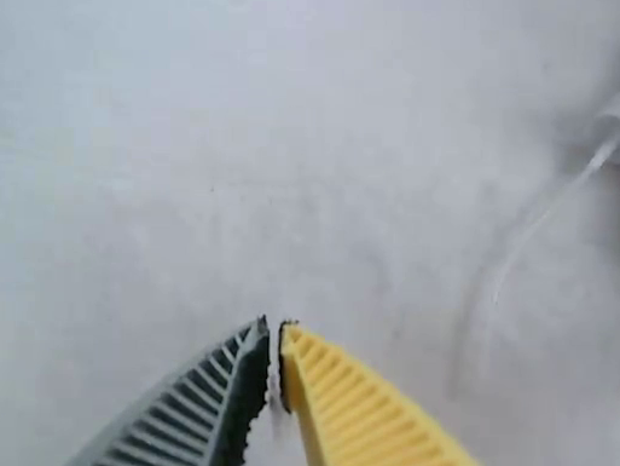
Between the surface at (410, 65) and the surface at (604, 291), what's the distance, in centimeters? 12.2 centimeters
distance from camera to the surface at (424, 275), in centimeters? 19.5 centimeters
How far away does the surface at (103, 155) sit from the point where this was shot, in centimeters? 24.8 centimeters
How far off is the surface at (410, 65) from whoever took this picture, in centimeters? 24.1 centimeters
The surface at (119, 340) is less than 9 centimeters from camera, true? nope
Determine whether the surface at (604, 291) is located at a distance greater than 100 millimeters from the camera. yep
